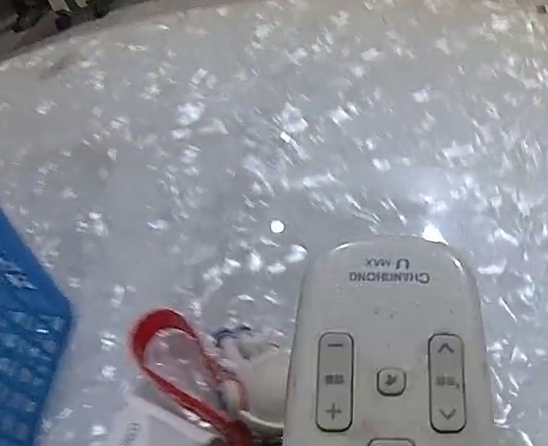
Let me check the distance from the spot at 531,271 to the spot at 106,330. Use inches. approximately 8.4in
Let me check the distance from the spot at 385,430 to the spot at 507,219. Use inches. approximately 6.8in
Let me check the distance from the spot at 352,88 to the spot at 239,119. Use inches. approximately 2.9in
Which of these is closer to the viewer: the spot at 531,271 or the spot at 106,330? the spot at 531,271
Is it more than 7in from the camera to the spot at 394,129? yes
Let me know the depth of the spot at 385,430. Use inches. approximately 3.6in
Determine whether the spot at 352,88 is located at a distance greater than 6in from the camera. yes
please estimate depth for the spot at 507,219
Use inches. approximately 9.2in
